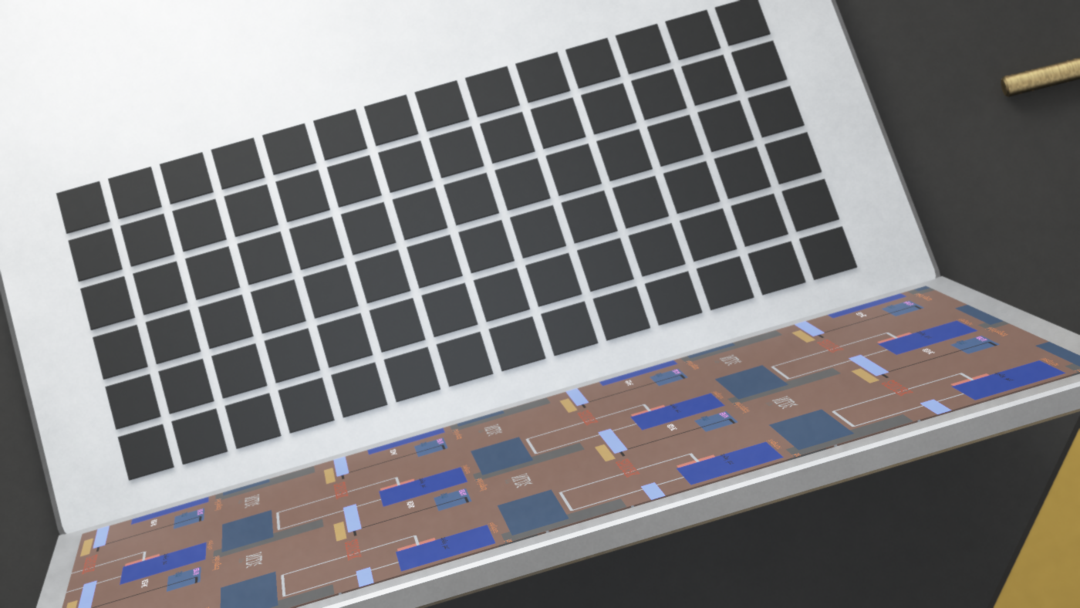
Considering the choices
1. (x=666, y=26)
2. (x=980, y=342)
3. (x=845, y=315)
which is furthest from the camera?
(x=666, y=26)

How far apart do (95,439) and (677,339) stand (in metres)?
0.204

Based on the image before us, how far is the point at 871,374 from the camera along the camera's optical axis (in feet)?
2.444

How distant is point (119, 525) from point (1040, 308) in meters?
0.329

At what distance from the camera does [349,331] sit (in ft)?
2.824

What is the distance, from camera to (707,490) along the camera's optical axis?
0.666 m

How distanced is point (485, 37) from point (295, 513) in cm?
21.4

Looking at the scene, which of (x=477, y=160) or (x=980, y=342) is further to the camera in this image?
(x=477, y=160)

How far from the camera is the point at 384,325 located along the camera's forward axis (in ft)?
2.825

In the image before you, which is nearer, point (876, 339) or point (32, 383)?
point (876, 339)

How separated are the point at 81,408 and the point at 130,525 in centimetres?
5.4

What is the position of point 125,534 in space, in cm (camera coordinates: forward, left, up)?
(81.0, 13.6, -7.6)

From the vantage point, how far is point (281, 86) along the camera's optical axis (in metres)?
0.895

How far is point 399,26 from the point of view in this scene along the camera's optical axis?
0.902m

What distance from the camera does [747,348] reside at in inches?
32.76

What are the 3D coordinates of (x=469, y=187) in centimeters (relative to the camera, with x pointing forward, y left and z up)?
(87.8, 2.5, 4.2)

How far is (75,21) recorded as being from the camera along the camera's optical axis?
0.905m
